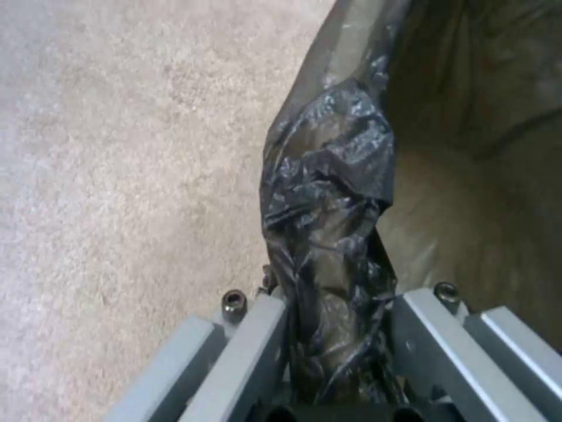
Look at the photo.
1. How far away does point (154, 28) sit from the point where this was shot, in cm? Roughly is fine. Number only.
39
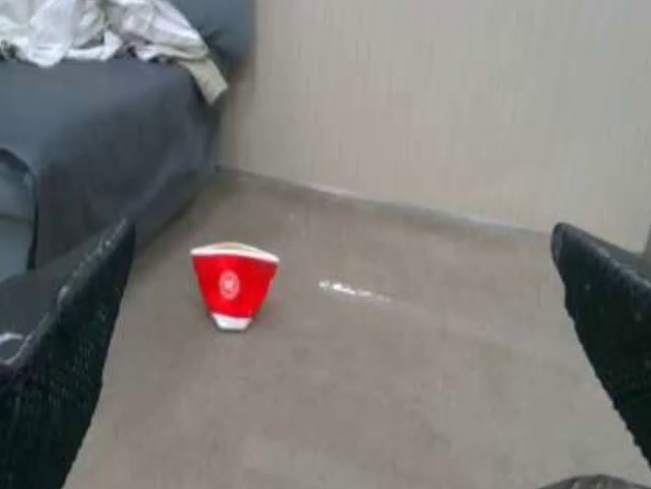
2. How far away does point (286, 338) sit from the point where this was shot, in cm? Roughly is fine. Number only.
87
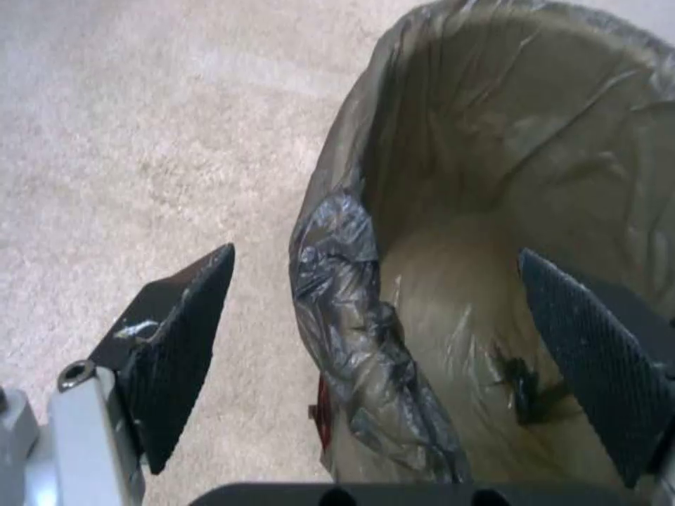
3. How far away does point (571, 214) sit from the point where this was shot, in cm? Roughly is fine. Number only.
26
